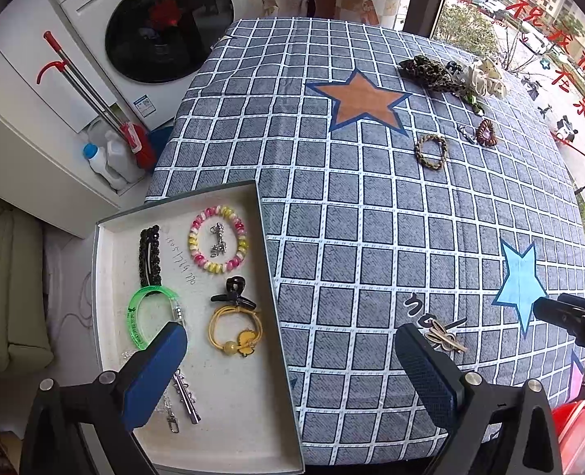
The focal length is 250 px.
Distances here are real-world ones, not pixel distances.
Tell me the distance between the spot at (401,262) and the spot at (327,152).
about 0.154 meters
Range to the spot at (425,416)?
about 0.196 meters
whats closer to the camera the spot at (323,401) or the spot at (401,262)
the spot at (323,401)
